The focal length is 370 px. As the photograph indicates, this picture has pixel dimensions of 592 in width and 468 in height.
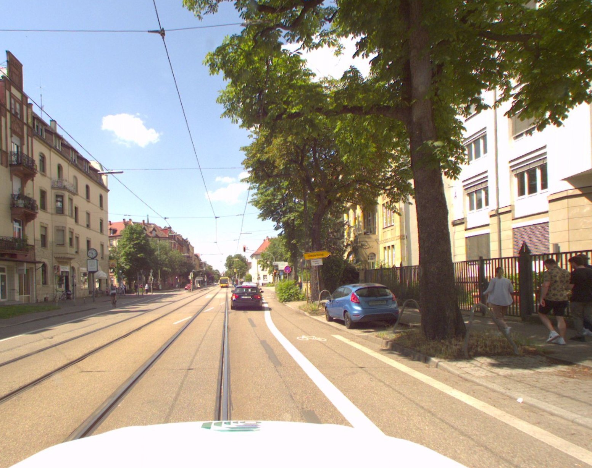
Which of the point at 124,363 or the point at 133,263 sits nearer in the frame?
the point at 124,363

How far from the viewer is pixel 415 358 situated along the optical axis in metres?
7.86

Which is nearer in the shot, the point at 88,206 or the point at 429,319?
the point at 429,319

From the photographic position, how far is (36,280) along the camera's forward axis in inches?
1150

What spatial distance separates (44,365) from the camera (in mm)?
6173

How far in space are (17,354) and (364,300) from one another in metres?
9.95

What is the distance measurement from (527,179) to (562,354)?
15640 millimetres

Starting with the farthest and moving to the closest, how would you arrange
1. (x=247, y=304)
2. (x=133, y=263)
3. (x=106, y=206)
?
(x=133, y=263), (x=106, y=206), (x=247, y=304)

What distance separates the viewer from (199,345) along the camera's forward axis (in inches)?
335

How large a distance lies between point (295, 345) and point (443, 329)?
319 cm

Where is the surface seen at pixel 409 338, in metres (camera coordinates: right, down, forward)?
(2.51, 2.41, 8.91)

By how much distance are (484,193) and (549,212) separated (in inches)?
186

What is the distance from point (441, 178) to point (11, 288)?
1216 inches

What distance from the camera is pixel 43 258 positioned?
3061 centimetres

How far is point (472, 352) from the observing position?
7491mm

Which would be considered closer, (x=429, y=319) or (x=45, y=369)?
(x=45, y=369)

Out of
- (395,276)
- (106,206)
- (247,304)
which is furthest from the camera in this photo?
(106,206)

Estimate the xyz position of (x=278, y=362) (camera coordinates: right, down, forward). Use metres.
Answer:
(-0.36, 2.39, 6.79)

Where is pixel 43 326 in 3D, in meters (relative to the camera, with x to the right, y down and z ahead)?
(-10.20, 3.63, 13.04)

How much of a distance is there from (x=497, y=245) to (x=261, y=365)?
19.9 metres

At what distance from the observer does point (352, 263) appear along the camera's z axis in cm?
3627

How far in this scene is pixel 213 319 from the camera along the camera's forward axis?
14.9 metres

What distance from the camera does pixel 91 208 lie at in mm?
44071
